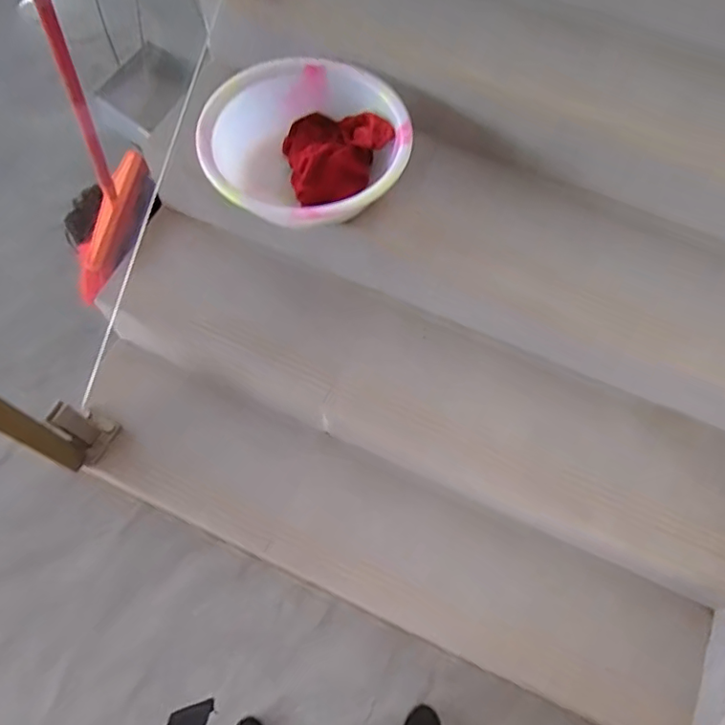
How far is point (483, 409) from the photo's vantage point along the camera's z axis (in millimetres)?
1130

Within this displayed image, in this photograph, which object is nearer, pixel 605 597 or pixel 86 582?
pixel 605 597

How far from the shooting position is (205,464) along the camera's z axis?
3.701 feet

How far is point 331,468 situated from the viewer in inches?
43.20

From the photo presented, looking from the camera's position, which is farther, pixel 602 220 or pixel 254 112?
pixel 602 220

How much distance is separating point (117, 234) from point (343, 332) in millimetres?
580

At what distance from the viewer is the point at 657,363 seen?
3.775ft

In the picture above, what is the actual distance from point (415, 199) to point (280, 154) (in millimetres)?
270

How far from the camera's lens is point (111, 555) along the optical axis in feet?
3.785

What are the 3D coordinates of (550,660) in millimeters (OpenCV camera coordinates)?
(340, 539, 1011)

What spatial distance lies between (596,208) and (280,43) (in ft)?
2.465

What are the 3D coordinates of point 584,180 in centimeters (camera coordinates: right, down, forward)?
(44.6, -36.5, 112.0)

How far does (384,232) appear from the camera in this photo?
3.389 ft

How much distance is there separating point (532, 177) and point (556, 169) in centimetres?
5.0

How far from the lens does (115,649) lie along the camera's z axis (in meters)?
1.102

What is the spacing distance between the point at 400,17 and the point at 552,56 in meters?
0.320

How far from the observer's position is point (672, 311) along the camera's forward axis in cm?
113.7

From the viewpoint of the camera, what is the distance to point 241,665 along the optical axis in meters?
1.110

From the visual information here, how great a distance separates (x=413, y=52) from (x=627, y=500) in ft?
2.968

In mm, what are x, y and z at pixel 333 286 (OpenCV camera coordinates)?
(-54, -142, 1041)
